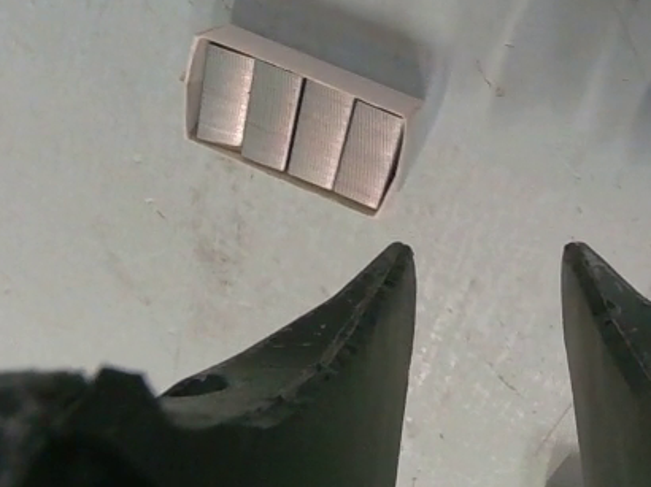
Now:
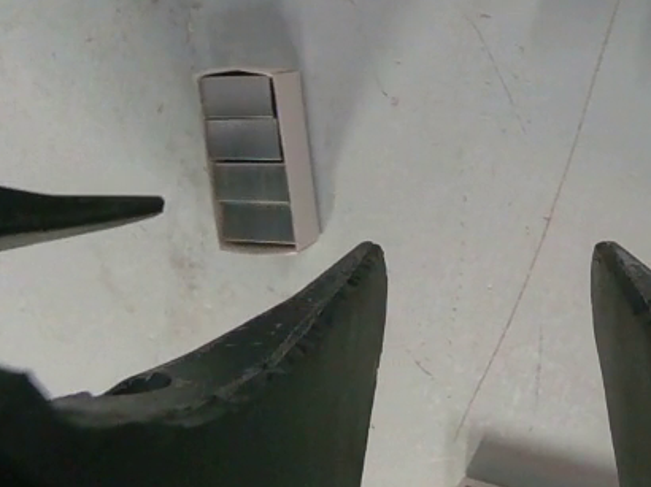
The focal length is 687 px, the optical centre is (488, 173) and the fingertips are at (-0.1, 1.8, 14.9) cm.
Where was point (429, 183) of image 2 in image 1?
[535, 188]
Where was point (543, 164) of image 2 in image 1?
out of view
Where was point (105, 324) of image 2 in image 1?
[114, 314]
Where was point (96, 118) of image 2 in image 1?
[95, 82]
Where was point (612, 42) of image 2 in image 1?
out of view
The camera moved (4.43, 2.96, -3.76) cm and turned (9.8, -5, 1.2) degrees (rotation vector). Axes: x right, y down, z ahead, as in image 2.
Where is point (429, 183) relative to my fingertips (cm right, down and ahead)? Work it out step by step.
Same point in image 1: (535, 188)
Lens distortion: small
With the camera's turn undone = (535, 188) rotated by (-9.8, 5, -1.2) degrees = (599, 306)
Disparity in x = 599 − 429 = 170 px
Pixels from centre = 599 − 488 = 111 px
Depth = (focal length × move right − pixels from centre × move ahead) ÷ disparity = (687 × 4.43 − 111 × (-3.76)) ÷ 170 = (3043.41 − (-417.36)) ÷ 170 = 3460.77 ÷ 170 = 20.4 cm
Right of the camera = (x − centre x) × depth ÷ focal length = (429 − 488) × 20.4 ÷ 687 = -1.8 cm
Down from the camera = (y − centre y) × depth ÷ focal length = (183 − 173) × 20.4 ÷ 687 = 0.3 cm
Offset = (right, down, depth) − fingertips = (-1.8, 0.3, 20.4) − (-0.1, 1.8, 14.9) = (-1.7, -1.5, 5.5) cm
Would closing now pinch that exact spot? no
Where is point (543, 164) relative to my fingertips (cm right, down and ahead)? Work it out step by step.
Same point in image 1: out of view, so can't triangulate
Estimated depth ≈ 19.1 cm
Right of the camera = (x − centre x) × depth ÷ focal length = (543 − 488) × 19.1 ÷ 687 = 1.5 cm
Down from the camera = (y − centre y) × depth ÷ focal length = (164 − 173) × 19.1 ÷ 687 = -0.3 cm
Offset = (right, down, depth) − fingertips = (1.5, -0.3, 19.1) − (-0.1, 1.8, 14.9) = (1.6, -2.1, 4.2) cm
Would closing now pinch that exact spot? no
